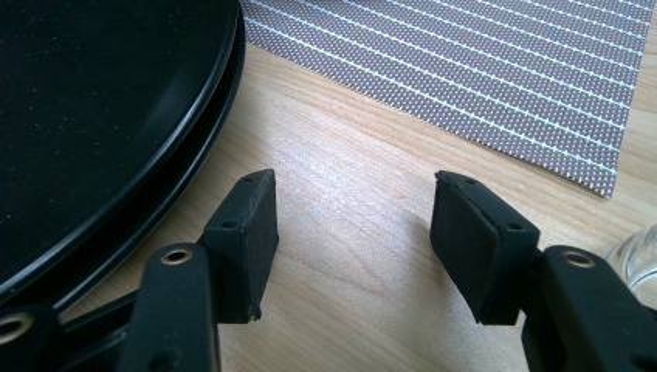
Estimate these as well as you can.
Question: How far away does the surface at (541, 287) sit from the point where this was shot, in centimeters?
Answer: about 6.4cm

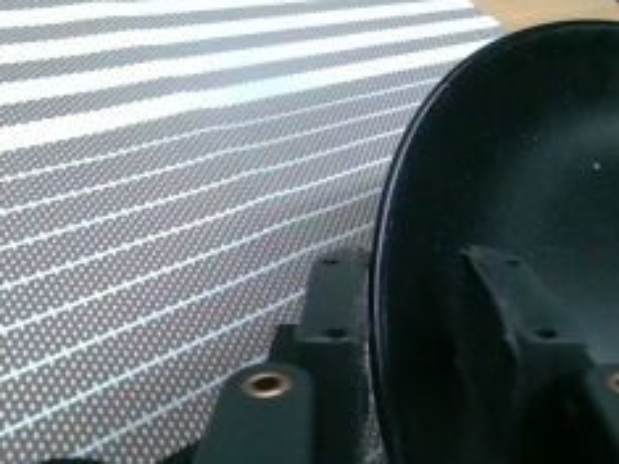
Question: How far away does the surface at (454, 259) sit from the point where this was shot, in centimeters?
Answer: about 12.6cm

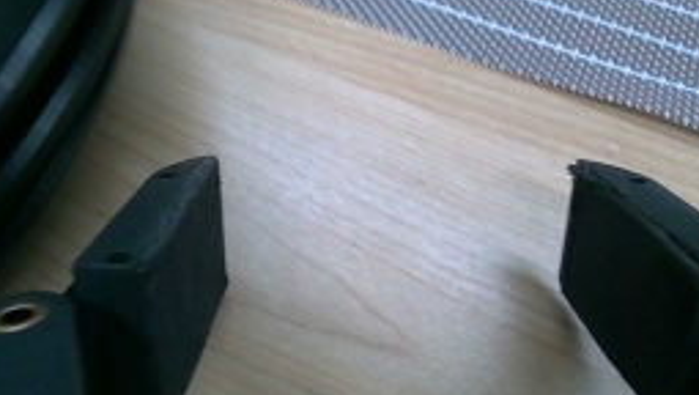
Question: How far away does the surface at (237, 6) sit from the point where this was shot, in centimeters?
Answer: about 14.3cm

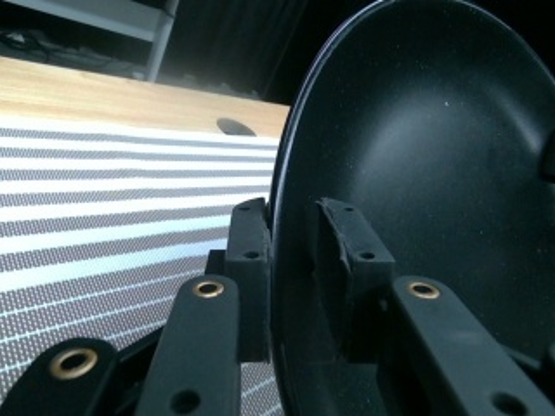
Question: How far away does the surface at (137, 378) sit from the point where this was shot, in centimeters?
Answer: about 6.2cm

